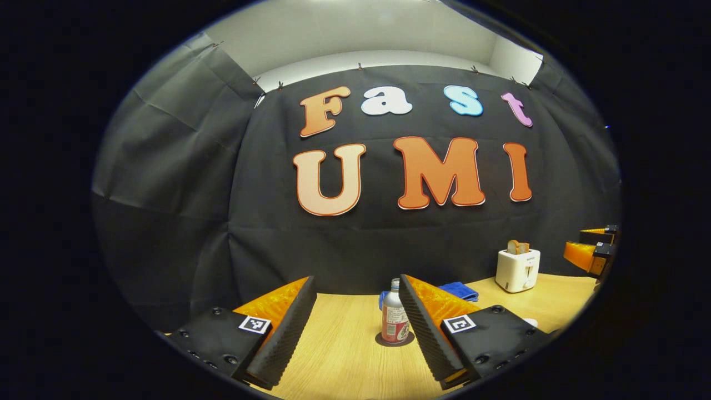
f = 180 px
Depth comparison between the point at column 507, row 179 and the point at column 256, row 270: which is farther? point at column 256, row 270
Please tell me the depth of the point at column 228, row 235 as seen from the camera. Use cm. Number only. 65.2
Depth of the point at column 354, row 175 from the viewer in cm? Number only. 65.5
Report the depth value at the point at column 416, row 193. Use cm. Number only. 60.0
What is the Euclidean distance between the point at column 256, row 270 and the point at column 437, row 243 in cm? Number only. 77.0
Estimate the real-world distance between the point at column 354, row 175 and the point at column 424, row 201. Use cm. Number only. 27.8
